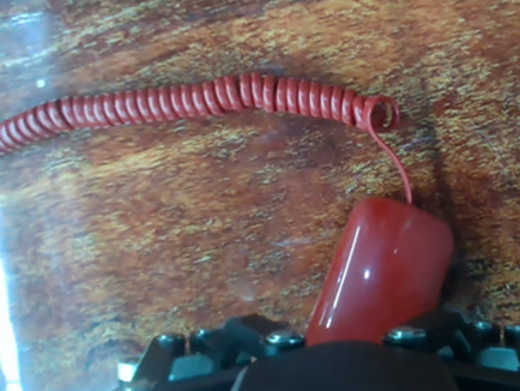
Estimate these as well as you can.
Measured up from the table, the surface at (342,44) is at 0 mm.
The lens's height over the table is 283 mm.
